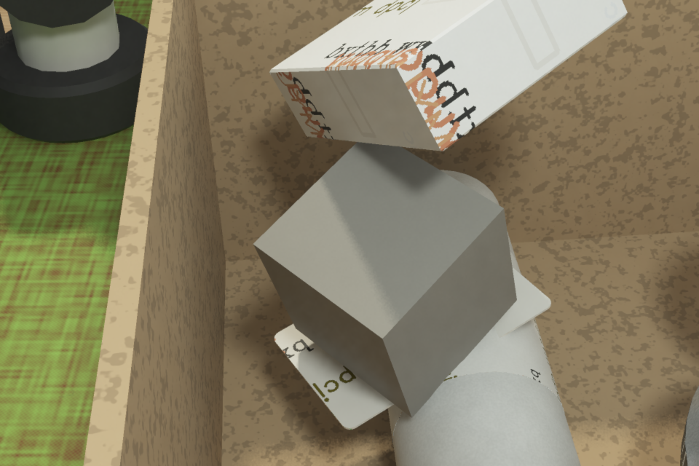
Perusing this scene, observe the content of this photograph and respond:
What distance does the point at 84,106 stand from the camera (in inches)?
21.74

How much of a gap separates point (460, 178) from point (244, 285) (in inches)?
4.35

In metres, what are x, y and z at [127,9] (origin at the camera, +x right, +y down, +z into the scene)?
(-0.146, -0.147, 0.691)

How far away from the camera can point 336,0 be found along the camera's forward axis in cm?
40.7

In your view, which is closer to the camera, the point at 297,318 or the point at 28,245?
the point at 297,318

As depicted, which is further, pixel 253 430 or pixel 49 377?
pixel 49 377

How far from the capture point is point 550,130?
45.3 centimetres

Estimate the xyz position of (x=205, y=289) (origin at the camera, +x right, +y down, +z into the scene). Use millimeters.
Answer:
(-51, 20, 372)

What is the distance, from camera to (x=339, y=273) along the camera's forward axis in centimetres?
31.4

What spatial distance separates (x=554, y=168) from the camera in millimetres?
466

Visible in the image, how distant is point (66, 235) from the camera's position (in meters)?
0.506

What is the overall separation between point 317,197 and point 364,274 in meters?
0.034

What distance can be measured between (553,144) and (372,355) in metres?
0.177

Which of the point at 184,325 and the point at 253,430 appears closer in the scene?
the point at 184,325

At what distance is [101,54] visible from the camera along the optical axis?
1.852ft

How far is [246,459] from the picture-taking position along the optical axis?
0.395 meters

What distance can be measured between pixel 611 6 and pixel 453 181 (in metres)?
0.069

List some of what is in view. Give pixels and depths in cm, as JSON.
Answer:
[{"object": "box", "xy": [432, 65], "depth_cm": 28.3}]
